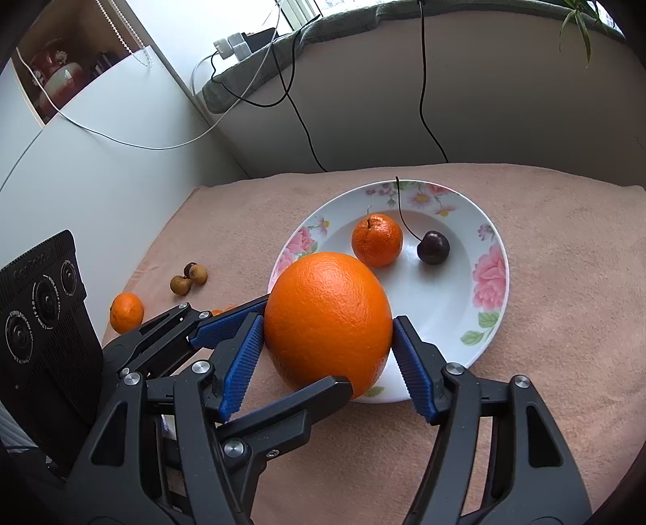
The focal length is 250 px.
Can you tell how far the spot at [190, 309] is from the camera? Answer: roughly 5.8 inches
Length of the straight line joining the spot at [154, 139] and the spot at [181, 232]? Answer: roughly 9.0 inches
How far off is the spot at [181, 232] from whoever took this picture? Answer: roughly 16.5 inches
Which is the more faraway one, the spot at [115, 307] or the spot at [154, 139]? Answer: the spot at [154, 139]
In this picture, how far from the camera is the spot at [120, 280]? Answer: roughly 15.0 inches
